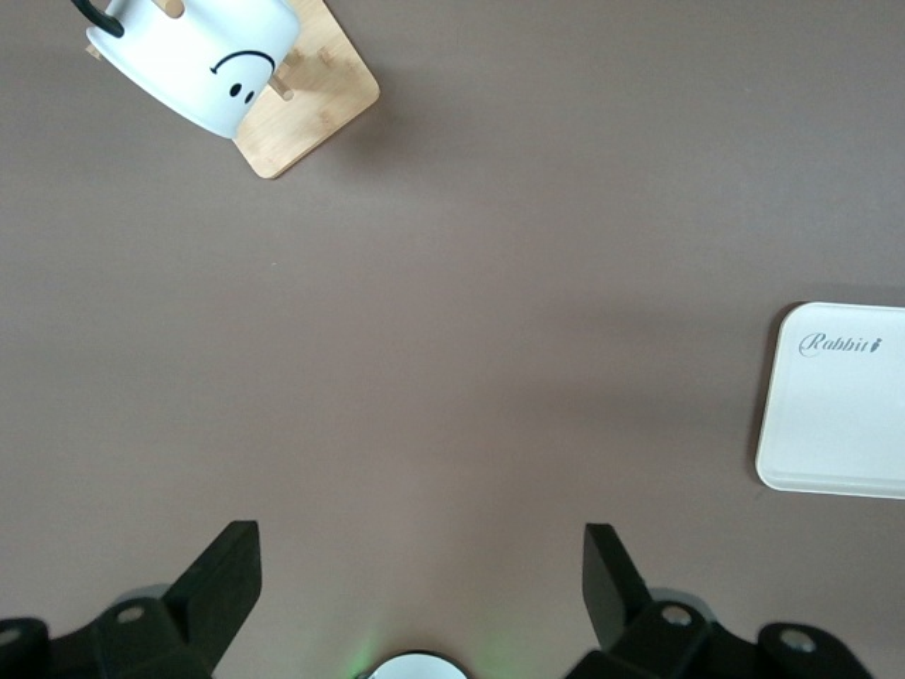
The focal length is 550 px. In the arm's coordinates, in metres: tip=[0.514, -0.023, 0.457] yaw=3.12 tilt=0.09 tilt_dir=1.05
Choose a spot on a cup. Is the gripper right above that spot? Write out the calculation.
Cup: at (208, 60)
Where the gripper would land: (466, 330)
Offset right in the picture ~ -0.134 m
Offset up in the picture ~ 0.200 m
Picture right, in the arm's axes = (cos(yaw), sin(yaw)) = (cos(3.12), sin(3.12)) = (-1.000, 0.022)
Picture up, in the arm's axes = (-sin(yaw), cos(yaw)) = (-0.022, -1.000)
Move = offset right * picture right + offset up * picture up = -0.134 * (-1.000, 0.022) + 0.200 * (-0.022, -1.000) = (0.130, -0.203) m
Target = tip + move = (0.514, -0.023) + (0.130, -0.203) = (0.644, -0.226) m
Distance to move = sqrt(0.130**2 + (-0.203)**2) = 0.241 m
Lined up (within 0.02 m)? 0.241 >= 0.02, so no
